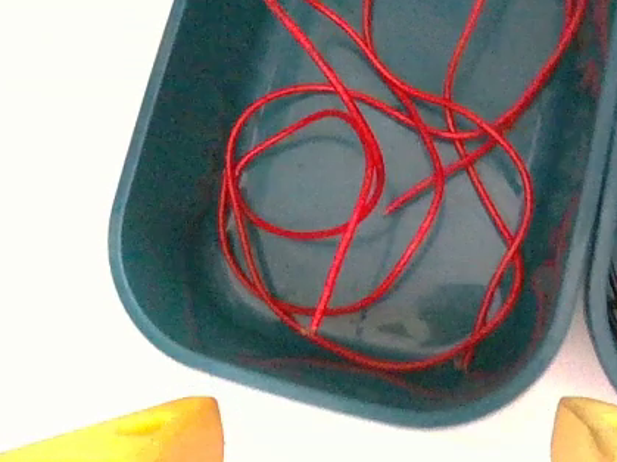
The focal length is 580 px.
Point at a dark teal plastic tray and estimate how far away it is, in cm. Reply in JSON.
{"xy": [224, 55], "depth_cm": 24.9}
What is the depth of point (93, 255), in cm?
27.7
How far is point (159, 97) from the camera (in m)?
0.214
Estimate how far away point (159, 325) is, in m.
0.202
